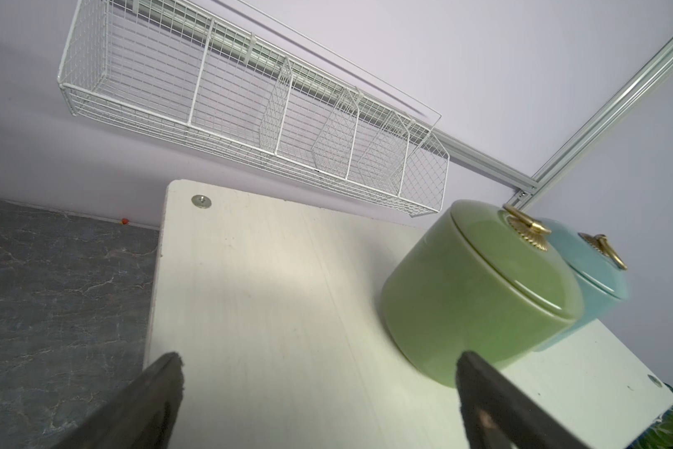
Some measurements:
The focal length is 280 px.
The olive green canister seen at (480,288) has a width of 3.7 inches.
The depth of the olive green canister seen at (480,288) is 5.2 inches.
